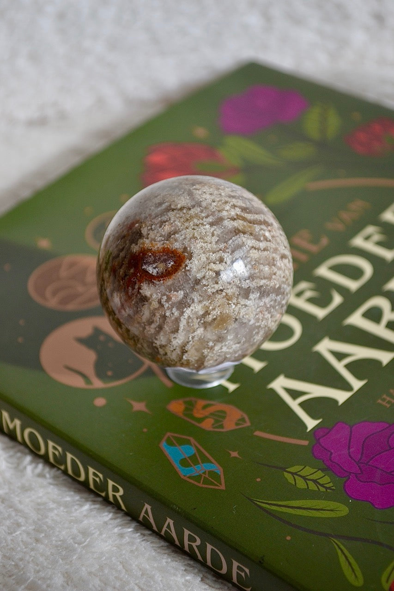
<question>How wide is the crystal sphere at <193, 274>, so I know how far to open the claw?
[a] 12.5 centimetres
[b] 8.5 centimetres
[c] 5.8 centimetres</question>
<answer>[c] 5.8 centimetres</answer>
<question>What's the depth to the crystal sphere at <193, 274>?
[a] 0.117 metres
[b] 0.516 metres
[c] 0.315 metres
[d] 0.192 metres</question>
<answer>[c] 0.315 metres</answer>
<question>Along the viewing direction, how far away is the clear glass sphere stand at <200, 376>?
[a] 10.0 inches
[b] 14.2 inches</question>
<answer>[b] 14.2 inches</answer>
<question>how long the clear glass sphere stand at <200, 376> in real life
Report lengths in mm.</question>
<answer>21 millimetres.</answer>
